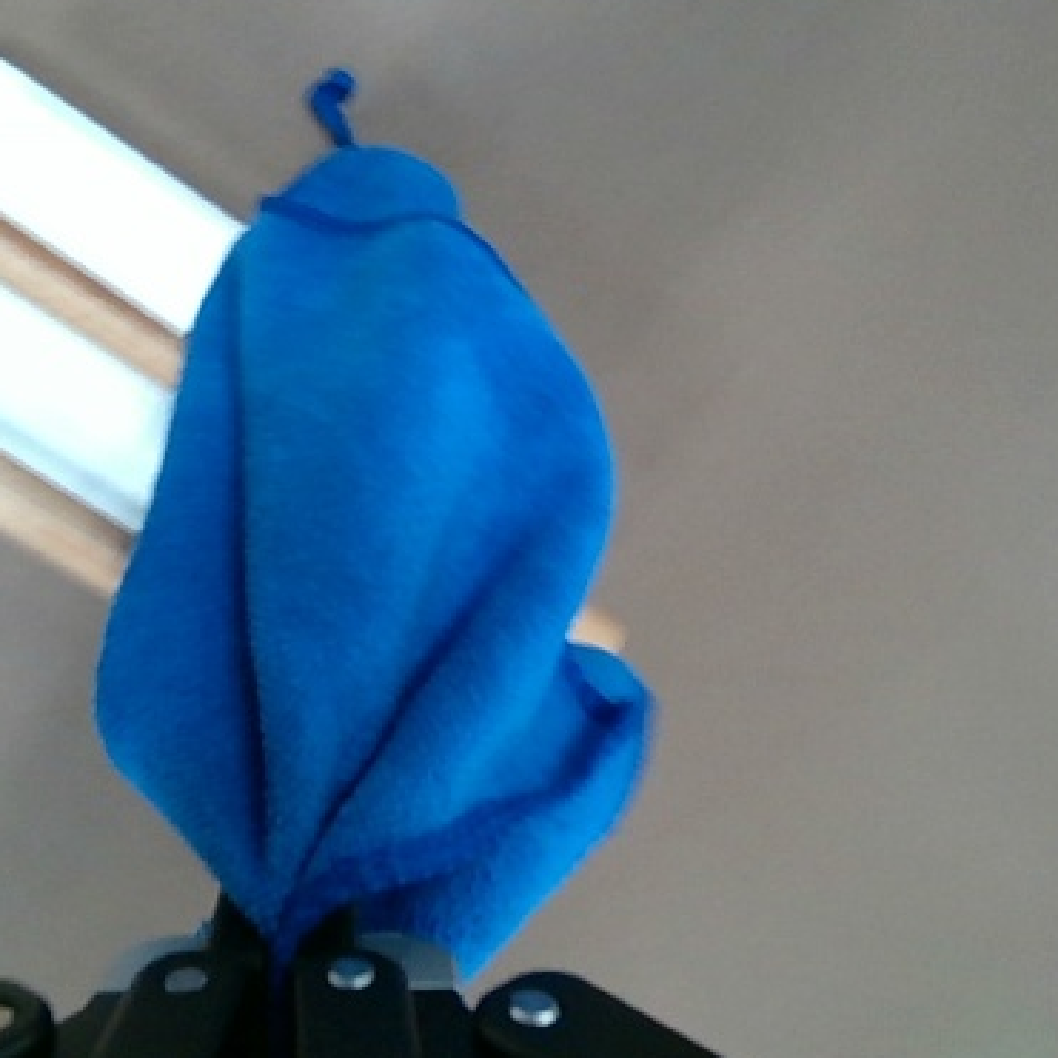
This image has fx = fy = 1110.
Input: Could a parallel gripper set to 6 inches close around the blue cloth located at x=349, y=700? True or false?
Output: true
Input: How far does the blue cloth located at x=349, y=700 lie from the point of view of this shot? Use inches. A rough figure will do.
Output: 5 inches
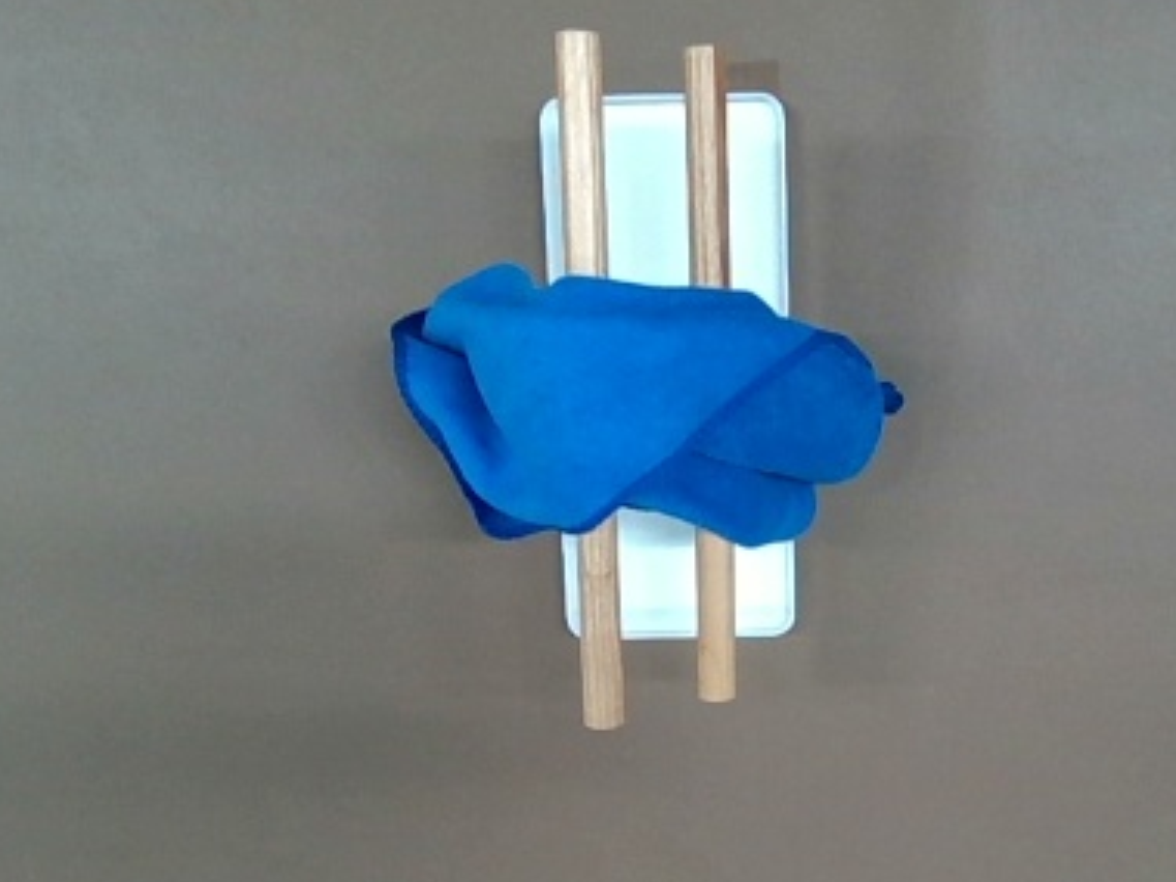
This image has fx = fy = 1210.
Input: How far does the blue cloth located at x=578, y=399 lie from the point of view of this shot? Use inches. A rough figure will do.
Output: 16 inches
